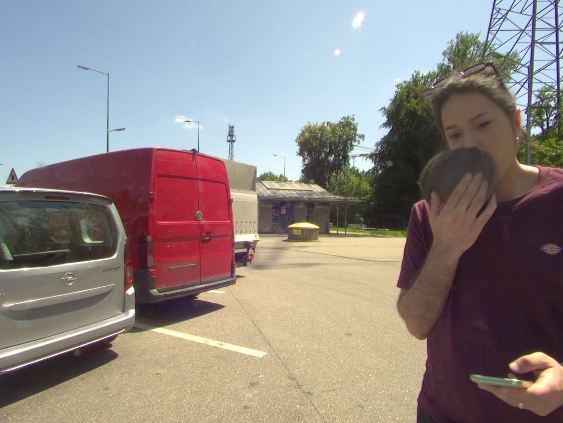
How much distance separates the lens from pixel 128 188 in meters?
5.03

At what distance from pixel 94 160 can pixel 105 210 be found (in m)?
2.45

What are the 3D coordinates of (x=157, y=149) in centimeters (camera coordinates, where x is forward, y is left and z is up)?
(493, 177, 84)

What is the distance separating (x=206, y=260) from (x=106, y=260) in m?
2.10

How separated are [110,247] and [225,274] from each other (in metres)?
2.49

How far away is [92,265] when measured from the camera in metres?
3.40

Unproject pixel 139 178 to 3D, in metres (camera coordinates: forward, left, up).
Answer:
(4.96, 2.06, 0.46)

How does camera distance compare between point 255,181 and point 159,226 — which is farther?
point 255,181

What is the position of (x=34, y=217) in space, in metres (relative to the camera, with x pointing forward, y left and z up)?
(3.02, 2.22, -0.05)

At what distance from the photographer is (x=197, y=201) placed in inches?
214

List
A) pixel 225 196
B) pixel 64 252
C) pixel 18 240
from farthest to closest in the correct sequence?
pixel 225 196 > pixel 64 252 > pixel 18 240

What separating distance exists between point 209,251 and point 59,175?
10.6ft

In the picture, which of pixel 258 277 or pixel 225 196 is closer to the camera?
pixel 225 196

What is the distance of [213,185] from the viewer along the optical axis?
578 centimetres

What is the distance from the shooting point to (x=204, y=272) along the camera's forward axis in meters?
5.48

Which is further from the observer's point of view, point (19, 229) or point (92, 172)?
point (92, 172)

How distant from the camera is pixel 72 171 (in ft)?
19.6

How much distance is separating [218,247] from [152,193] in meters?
1.48

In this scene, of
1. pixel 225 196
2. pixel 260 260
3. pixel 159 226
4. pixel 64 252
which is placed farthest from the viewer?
pixel 260 260

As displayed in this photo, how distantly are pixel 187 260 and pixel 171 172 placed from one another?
1.28 metres

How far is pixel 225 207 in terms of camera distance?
6.03 m

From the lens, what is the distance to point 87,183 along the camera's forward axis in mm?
5642

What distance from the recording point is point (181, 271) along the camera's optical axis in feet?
16.8
